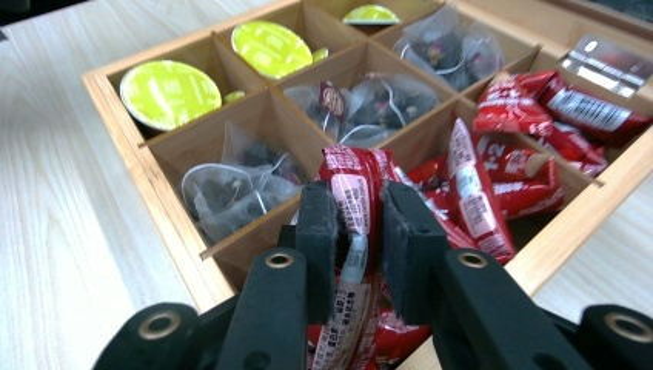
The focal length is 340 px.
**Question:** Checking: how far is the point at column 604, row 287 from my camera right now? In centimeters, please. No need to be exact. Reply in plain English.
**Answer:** The camera sees the point at column 604, row 287 at a depth of 18 cm.

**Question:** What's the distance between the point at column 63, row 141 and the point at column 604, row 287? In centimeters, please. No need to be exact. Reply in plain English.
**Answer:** The estimated distance from the point at column 604, row 287 to the point at column 63, row 141 is 38 cm.

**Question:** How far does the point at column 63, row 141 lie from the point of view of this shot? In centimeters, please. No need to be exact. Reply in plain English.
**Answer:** The camera's distance to the point at column 63, row 141 comes out to 26 cm.

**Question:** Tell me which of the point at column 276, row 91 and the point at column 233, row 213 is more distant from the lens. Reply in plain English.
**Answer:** Between the point at column 276, row 91 and the point at column 233, row 213, the greater distance from the camera belongs to the point at column 276, row 91.

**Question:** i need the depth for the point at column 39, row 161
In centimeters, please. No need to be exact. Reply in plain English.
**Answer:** The z-distance from the camera to the point at column 39, row 161 is 25 cm.

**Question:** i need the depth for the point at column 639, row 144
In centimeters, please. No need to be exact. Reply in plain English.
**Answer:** The camera is separated from the point at column 639, row 144 by 14 cm.

